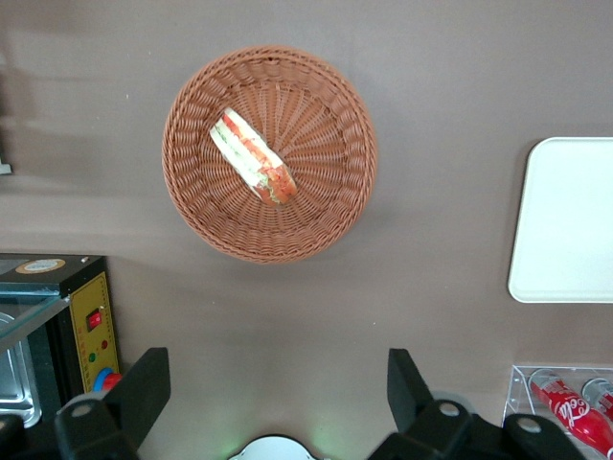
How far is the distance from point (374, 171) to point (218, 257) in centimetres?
28.4

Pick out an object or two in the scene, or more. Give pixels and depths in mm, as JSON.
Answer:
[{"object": "tray", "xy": [565, 221], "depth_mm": 580}, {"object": "sandwich", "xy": [251, 154], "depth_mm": 457}, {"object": "bottle", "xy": [565, 408], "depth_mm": 576}, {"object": "basket", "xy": [327, 205], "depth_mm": 560}]

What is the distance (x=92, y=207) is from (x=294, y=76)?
14.76 inches

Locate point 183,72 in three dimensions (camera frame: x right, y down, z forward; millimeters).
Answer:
(-180, -232, 528)

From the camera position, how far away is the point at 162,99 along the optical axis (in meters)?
0.538

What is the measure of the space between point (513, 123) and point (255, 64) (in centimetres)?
38.0

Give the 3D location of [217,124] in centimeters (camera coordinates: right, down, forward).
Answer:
(-12.8, -15.5, 51.9)

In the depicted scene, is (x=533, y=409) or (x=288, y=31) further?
(x=533, y=409)

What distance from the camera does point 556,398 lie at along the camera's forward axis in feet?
1.954

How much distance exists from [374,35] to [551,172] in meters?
0.333

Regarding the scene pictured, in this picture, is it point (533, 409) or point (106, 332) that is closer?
point (106, 332)

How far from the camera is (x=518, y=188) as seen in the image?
1.863 feet

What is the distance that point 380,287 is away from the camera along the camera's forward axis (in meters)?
0.616

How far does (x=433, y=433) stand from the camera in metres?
0.094

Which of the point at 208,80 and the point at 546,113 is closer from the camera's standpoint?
the point at 208,80

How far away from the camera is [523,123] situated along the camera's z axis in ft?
1.776

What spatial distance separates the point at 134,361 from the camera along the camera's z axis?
66.0 centimetres

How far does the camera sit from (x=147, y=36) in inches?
20.34
